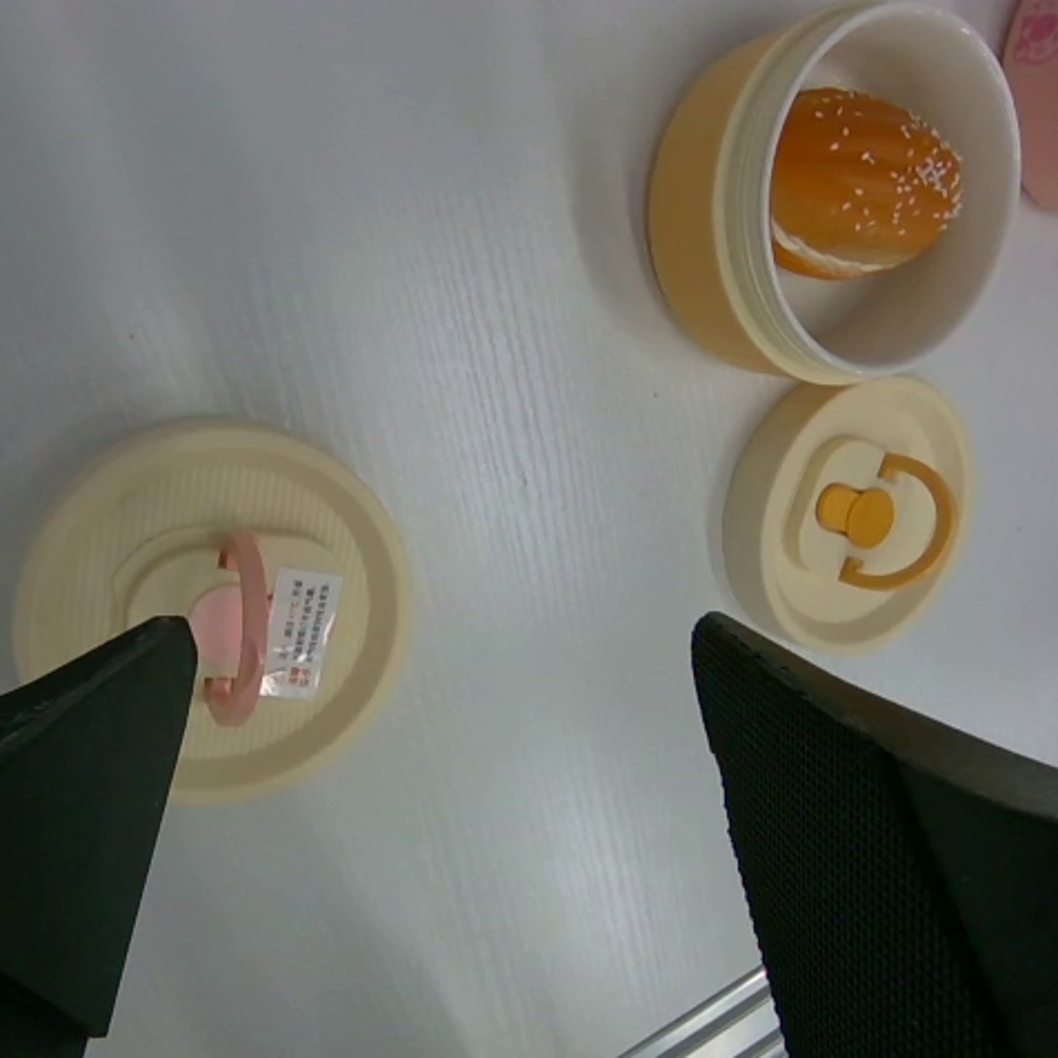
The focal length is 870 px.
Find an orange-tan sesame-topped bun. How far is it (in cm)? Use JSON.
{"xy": [865, 196], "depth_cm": 25.6}
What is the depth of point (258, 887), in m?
0.289
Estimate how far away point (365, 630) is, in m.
0.273
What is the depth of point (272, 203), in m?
0.243
